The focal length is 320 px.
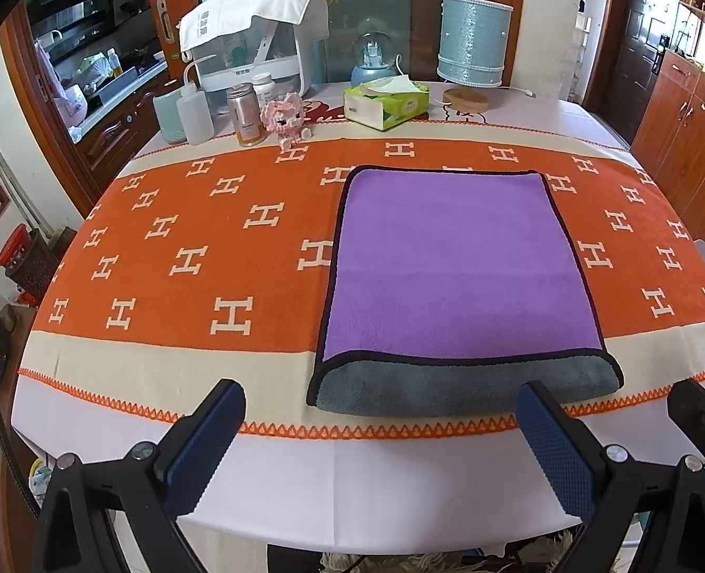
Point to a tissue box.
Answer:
(387, 102)

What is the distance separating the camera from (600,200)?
391mm

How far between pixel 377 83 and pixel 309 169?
22.5 cm

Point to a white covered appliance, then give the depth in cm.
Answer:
[258,47], 52.8 cm

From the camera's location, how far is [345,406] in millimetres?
245

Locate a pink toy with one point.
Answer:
(287, 118)

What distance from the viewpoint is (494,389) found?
24.4cm

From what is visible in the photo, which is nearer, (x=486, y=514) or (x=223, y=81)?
(x=486, y=514)

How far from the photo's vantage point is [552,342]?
269mm

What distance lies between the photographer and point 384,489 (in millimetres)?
219

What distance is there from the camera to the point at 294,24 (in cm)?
47.9

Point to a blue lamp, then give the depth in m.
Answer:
(473, 47), 0.442 m

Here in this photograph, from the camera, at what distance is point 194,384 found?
28.1 cm

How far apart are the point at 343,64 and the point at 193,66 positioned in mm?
385

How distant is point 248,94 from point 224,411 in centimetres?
53.3

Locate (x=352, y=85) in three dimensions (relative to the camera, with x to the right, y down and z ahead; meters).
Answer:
(-0.007, -0.437, 0.606)

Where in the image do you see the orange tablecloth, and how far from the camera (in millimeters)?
(196,251), 384 millimeters

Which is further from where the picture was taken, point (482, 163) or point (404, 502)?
point (482, 163)

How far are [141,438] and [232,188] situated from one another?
365 mm

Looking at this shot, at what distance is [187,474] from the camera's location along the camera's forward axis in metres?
0.068

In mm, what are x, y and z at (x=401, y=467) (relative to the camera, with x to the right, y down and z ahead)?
(37, 146, 228)

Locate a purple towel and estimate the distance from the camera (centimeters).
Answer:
[457,262], 33.5 centimeters

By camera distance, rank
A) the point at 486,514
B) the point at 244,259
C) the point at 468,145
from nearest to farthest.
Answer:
the point at 486,514
the point at 244,259
the point at 468,145
